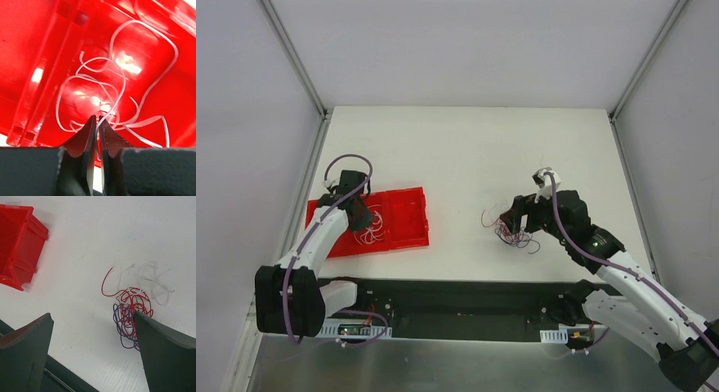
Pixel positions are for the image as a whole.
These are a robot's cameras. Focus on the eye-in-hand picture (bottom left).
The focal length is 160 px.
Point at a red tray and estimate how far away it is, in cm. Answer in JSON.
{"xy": [8, 245], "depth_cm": 42.2}
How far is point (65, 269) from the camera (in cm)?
37.1
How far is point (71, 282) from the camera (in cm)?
35.9
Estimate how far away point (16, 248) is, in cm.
32.8
